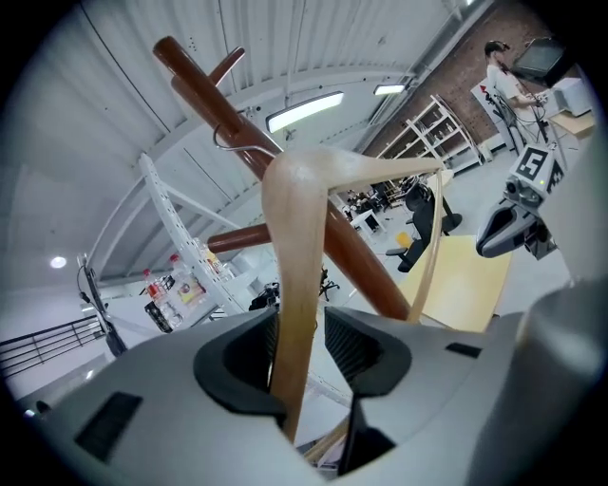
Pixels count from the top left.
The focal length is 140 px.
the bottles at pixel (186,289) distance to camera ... 35.3 centimetres
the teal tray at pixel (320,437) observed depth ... no teal tray in this image
